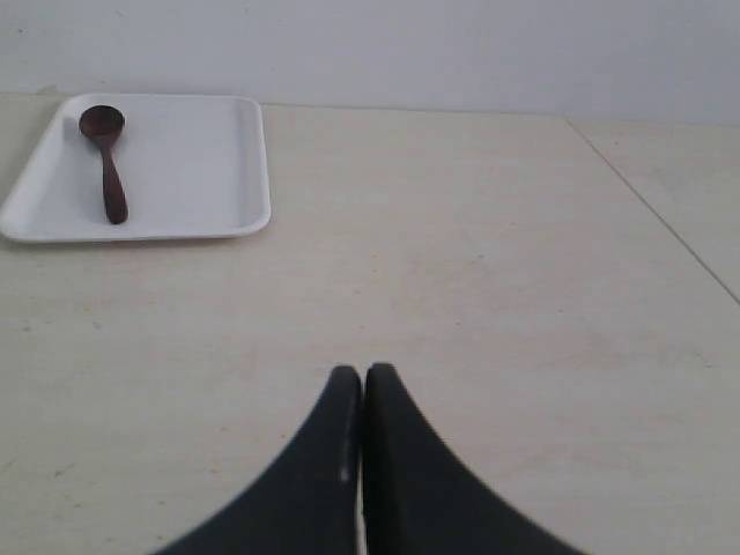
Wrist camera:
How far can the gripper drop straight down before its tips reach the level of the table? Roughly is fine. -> 171 millimetres
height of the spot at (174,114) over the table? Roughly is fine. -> 0 millimetres
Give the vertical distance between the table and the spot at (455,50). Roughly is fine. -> 75 millimetres
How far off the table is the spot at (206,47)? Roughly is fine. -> 59 millimetres
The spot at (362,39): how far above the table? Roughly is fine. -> 80 millimetres
